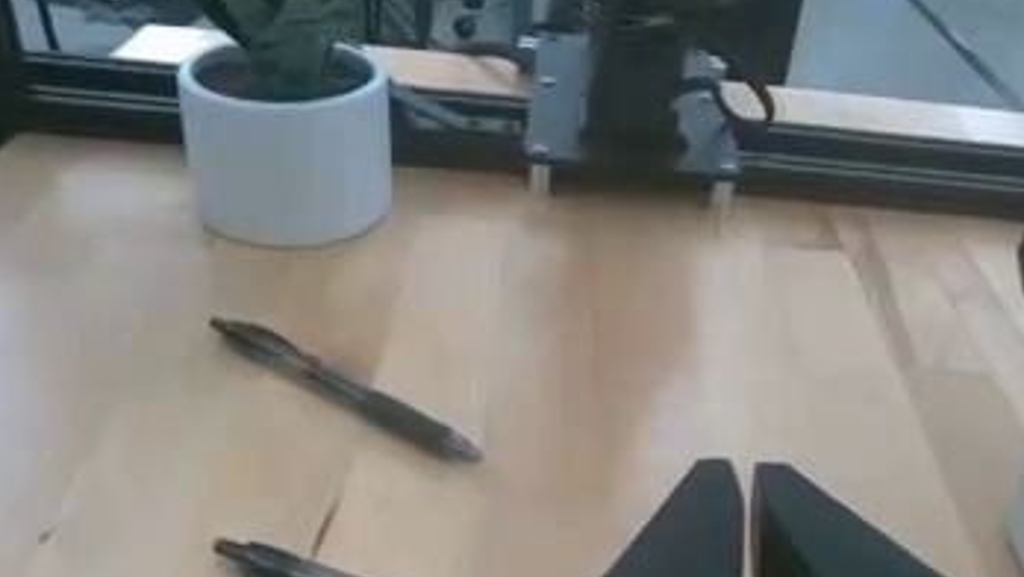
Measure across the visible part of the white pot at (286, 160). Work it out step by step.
Physical span ≈ 9.4 cm
Opposite edges: (186, 145), (389, 145)
Apparent span = 389 - 186 = 203 px
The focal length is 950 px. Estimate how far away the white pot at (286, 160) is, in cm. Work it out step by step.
Distance from the camera = focal length × physical span / apparent span = 950 × 9.4 / 203 = 44.0 cm
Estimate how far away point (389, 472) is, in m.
0.357
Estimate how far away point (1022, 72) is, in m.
3.318
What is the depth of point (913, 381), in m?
0.448
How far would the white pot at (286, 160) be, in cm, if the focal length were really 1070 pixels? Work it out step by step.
Distance from the camera = focal length × physical span / apparent span = 1070 × 9.4 / 203 = 49.5 cm
